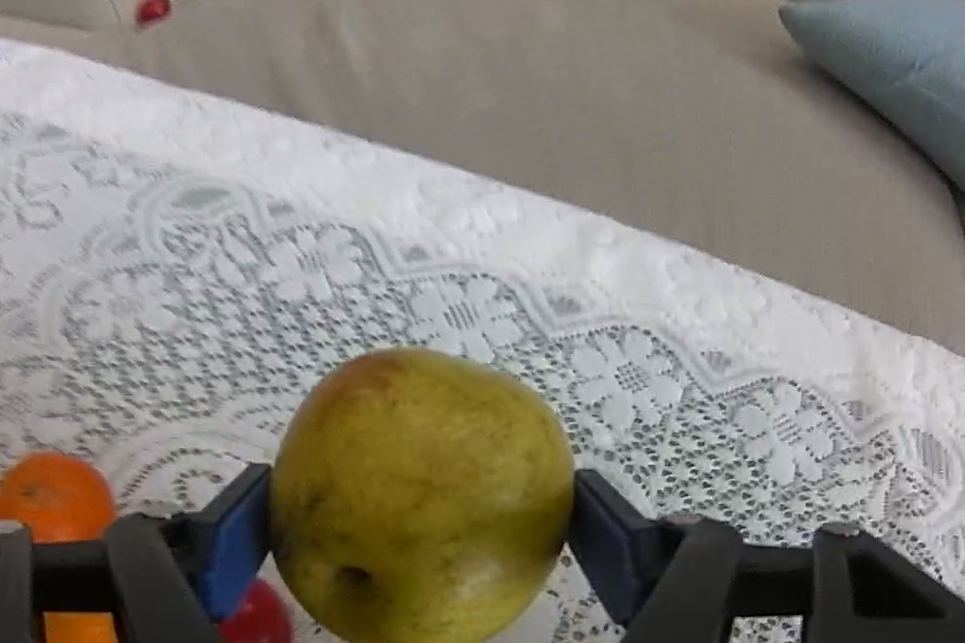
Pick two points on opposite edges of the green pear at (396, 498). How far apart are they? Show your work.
True size ≈ 5.1 cm
Edges: (277, 461), (558, 550)
Size in pixels = √((558 - 277)² + (550 - 461)²) = 295 px
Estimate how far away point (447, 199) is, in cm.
39.8
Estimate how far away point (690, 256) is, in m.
0.38
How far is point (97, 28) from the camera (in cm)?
61.0
